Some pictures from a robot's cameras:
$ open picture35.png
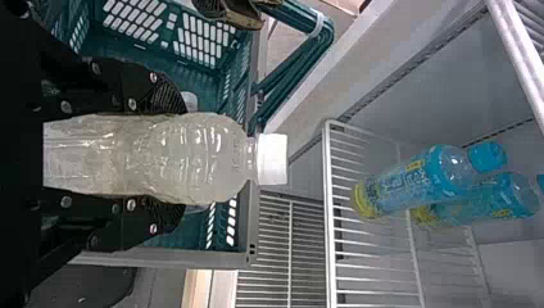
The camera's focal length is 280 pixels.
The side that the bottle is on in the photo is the right.
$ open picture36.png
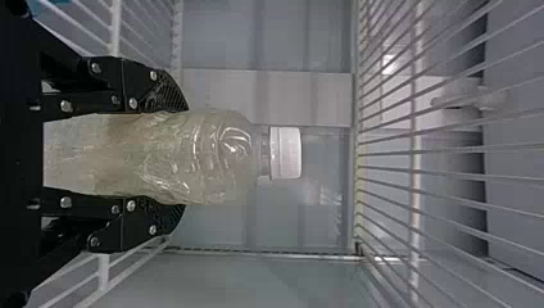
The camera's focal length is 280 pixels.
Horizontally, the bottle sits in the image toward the left.
